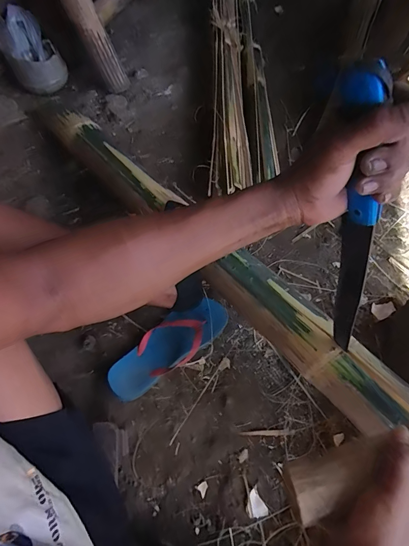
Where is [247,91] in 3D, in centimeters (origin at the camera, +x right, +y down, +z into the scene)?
(13.5, -56.3, 104.3)

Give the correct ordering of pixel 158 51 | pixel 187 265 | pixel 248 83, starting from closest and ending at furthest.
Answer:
pixel 187 265 < pixel 248 83 < pixel 158 51

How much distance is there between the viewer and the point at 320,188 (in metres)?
0.269

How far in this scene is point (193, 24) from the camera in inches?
46.41

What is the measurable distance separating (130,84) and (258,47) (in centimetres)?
44.5

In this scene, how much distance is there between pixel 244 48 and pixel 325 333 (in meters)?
1.086

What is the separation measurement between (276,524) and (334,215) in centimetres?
55.4

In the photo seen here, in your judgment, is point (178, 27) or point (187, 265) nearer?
point (187, 265)

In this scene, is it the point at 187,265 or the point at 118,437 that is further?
the point at 118,437

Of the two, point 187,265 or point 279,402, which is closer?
point 187,265

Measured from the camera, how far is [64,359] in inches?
27.43

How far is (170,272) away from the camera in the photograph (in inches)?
11.99

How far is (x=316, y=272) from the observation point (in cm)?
77.1

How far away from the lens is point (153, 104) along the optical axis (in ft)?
3.490

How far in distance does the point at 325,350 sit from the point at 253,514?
1.061 ft

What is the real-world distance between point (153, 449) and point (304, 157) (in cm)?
58.9

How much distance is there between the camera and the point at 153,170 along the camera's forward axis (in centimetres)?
94.7

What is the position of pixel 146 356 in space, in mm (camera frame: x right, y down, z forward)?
(-119, 171, 685)

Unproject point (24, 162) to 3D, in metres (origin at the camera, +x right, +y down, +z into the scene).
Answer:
(-0.517, -0.317, 0.961)

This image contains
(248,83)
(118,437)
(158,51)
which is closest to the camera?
(118,437)

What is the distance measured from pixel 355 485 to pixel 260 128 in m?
0.929

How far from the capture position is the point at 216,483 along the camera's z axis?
607 millimetres

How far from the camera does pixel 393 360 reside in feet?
2.085
